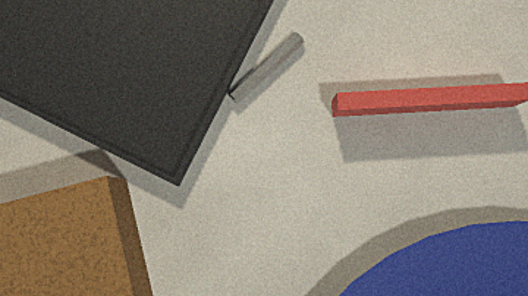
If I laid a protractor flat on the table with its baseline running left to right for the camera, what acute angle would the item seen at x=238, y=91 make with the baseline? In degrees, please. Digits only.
44
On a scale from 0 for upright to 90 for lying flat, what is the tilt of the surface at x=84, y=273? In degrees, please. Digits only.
90
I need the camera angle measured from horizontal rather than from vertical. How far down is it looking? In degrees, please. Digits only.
84
